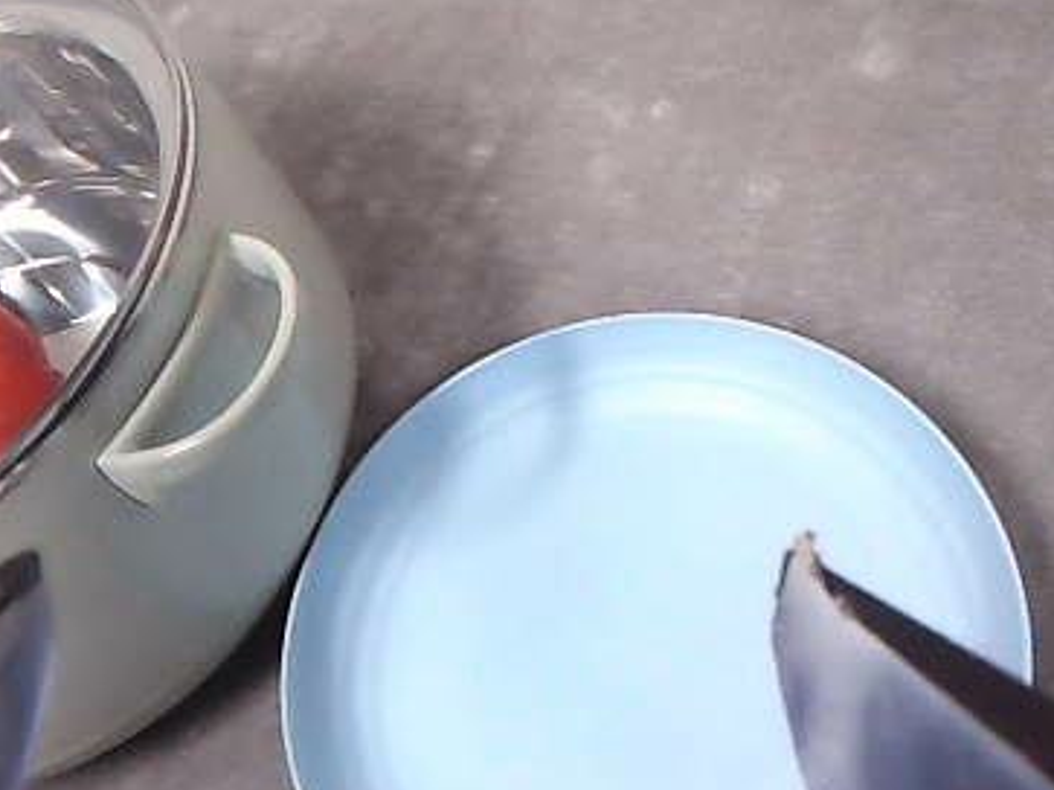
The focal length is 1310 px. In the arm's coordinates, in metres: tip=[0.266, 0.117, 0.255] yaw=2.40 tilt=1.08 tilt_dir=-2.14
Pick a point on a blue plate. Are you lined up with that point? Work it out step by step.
Blue plate: at (637, 660)
Where the gripper would land if lowered straight down: below the image
Gap right in the image ≈ -0.005 m
Gap up in the image ≈ 0.096 m
Image right, in the arm's axes = (cos(yaw), sin(yaw)) = (cos(2.40), sin(2.40)) = (-0.737, 0.675)
Image up, in the arm's axes = (-sin(yaw), cos(yaw)) = (-0.675, -0.737)
Move = gap right × image right + gap up × image up = -0.005 × (-0.737, 0.675) + 0.096 × (-0.675, -0.737) = (-0.061, -0.074) m
Target = tip + move = (0.266, 0.117) + (-0.061, -0.074) = (0.205, 0.043) m
Length of the move = √((-0.061)² + (-0.074)²) = 0.096 m
Lined up (within 0.02 m)? 0.096 ≥ 0.02, so no
